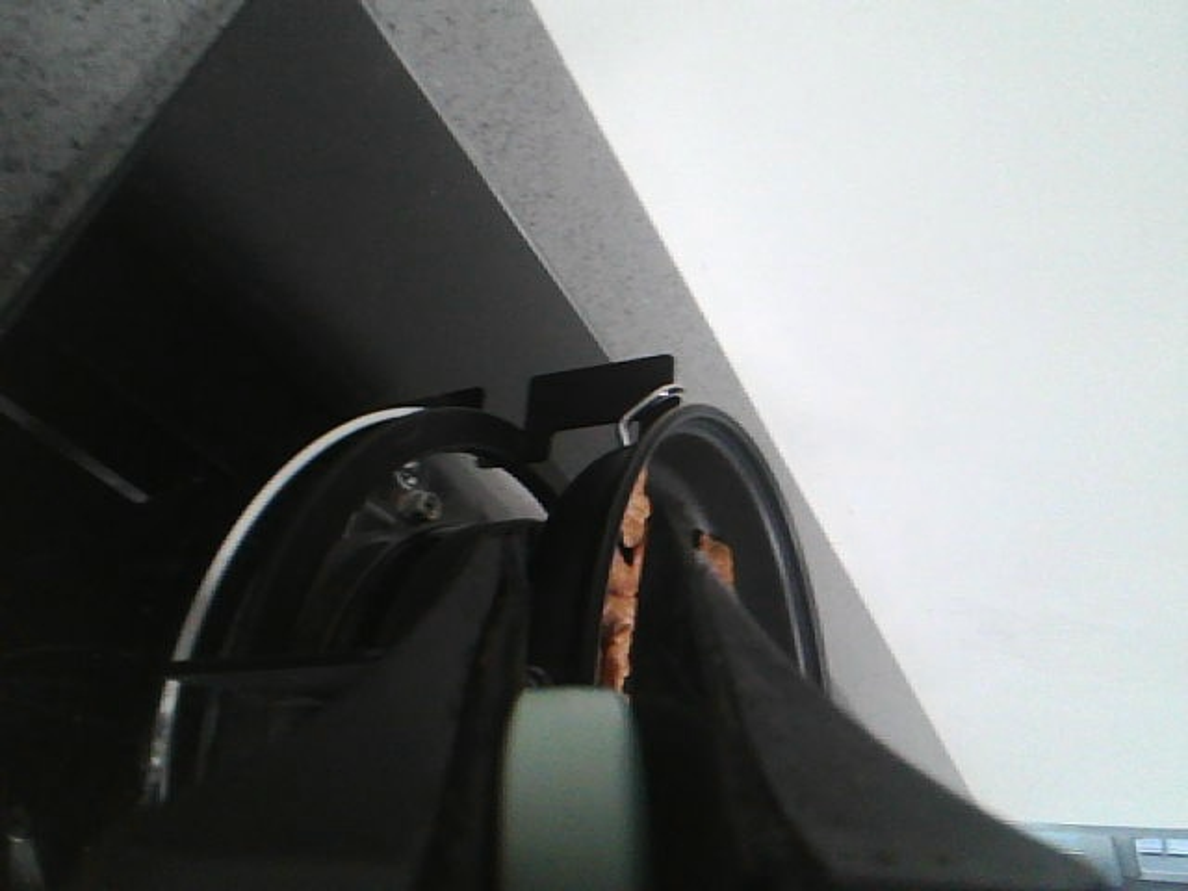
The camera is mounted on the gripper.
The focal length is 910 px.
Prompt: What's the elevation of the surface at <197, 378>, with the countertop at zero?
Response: Its height is 0.0 cm.

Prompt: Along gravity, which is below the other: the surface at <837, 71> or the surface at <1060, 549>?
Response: The surface at <837, 71> is lower.

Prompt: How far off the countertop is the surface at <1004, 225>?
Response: Its height is 15.2 cm.

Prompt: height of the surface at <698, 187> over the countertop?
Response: Its height is 2.9 cm.

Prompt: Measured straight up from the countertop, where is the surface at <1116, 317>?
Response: Its height is 19.1 cm.

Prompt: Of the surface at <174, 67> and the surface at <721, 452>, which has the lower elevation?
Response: It's the surface at <174, 67>.

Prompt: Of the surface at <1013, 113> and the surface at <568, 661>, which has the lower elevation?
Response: The surface at <568, 661> is lower.

